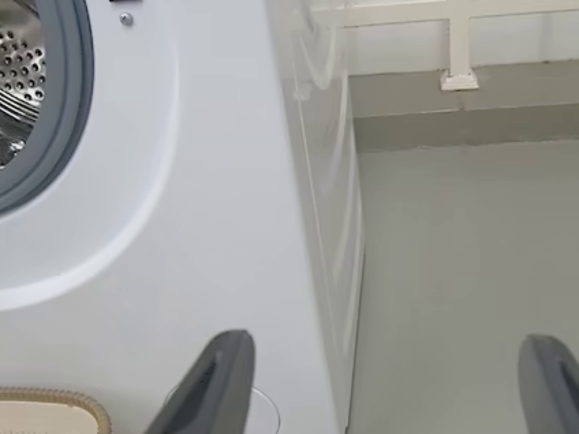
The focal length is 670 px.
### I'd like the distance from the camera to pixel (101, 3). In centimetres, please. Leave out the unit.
45

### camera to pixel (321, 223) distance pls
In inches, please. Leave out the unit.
22

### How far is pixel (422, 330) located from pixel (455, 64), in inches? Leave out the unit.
24

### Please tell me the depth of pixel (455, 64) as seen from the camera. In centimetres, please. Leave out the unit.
123

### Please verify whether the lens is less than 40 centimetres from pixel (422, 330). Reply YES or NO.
NO.

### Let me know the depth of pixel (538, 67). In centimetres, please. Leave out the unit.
129

